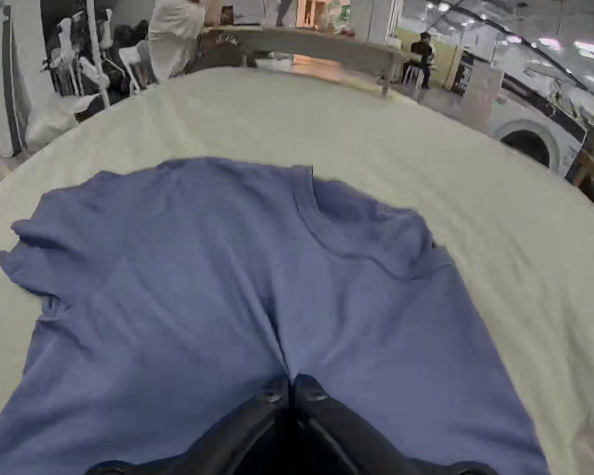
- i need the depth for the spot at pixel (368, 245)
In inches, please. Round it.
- It's roughly 8 inches from the lens.
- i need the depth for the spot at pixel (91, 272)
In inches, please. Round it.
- It's roughly 6 inches from the lens.
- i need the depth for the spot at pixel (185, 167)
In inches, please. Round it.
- It's roughly 10 inches from the lens.
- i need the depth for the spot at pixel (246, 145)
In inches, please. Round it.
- It's roughly 13 inches from the lens.
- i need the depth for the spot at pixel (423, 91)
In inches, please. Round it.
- It's roughly 177 inches from the lens.
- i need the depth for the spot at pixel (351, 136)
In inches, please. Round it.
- It's roughly 15 inches from the lens.
